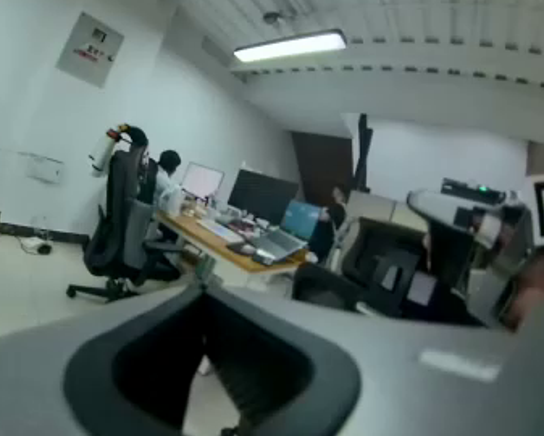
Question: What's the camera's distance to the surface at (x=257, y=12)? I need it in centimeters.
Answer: 185.8 cm

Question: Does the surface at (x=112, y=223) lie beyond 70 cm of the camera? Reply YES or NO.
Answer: YES

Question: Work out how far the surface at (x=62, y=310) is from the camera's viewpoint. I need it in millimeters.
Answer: 1063 mm

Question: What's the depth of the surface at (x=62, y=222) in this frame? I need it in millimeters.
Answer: 1632 mm

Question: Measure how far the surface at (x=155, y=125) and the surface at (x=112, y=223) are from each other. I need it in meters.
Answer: 1.632 m

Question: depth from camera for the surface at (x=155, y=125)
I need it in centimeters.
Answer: 225.5 cm

